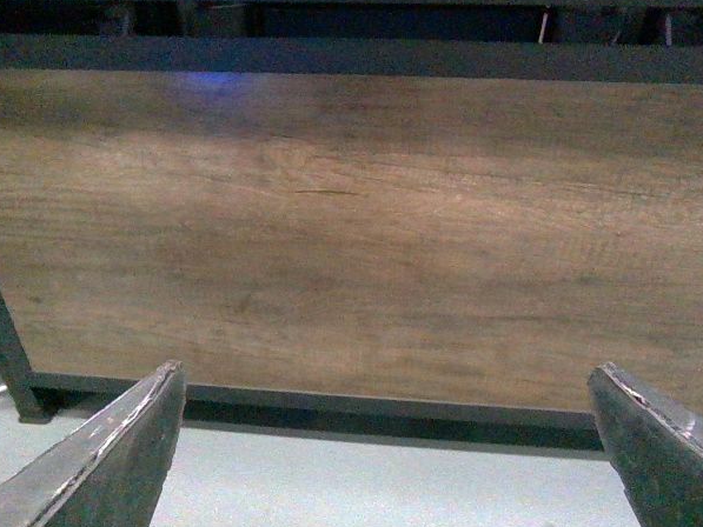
How far is the spot at pixel 568,194 from me, looking through this camera? -> The z-distance from the camera to the spot at pixel 568,194 is 46.3 cm.
How far away does the wood panel at 345,221 sit from the point where this was shot? -> The camera sees the wood panel at 345,221 at a depth of 49.5 cm.
Which is the more distant of the spot at pixel 167,331 and the spot at pixel 522,197? -> Between the spot at pixel 522,197 and the spot at pixel 167,331, the one that lies farther from the camera is the spot at pixel 167,331.
the spot at pixel 217,175 further than 30 cm from cam
(yes/no) -> Yes
How much distance lies between the spot at pixel 167,331 and the wood panel at 345,221, point to point? -> The actual distance between the spot at pixel 167,331 and the wood panel at 345,221 is close to 27.6 cm.
Does the spot at pixel 312,177 sit beyond the 100 cm mark from the camera? (yes/no) -> No
